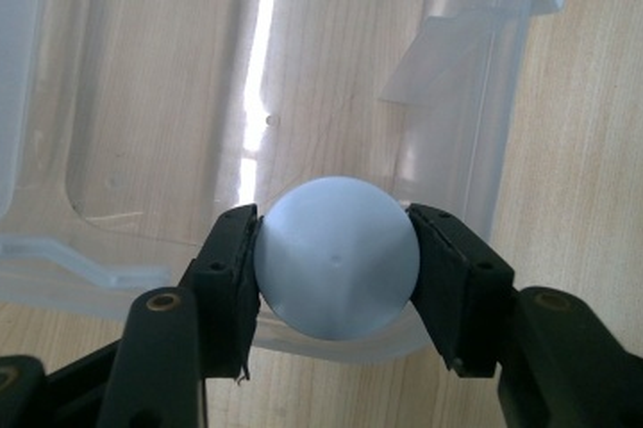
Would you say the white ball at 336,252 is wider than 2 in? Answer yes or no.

No.

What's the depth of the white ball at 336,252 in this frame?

About 3.1 in.

